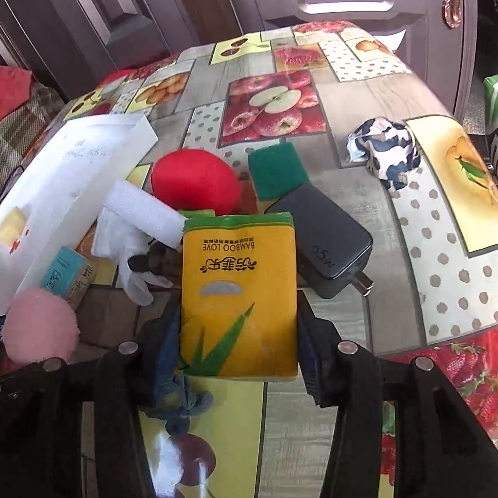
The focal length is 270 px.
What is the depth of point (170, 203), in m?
0.190
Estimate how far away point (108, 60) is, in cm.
76.3
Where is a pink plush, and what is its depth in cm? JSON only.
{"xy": [41, 328], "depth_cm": 12.3}
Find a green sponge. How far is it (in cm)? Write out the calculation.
Pixel: (278, 171)
Endpoints: (251, 178), (301, 164)
Span in pixels = sqrt((301 - 251)**2 + (178 - 164)**2) = 52 px
True span ~ 4.1 cm
Depth = focal length * true span / span in pixels = 270 * 4.1 / 52 = 21.3 cm
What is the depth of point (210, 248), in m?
0.111
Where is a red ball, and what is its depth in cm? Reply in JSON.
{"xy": [188, 179], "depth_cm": 18.0}
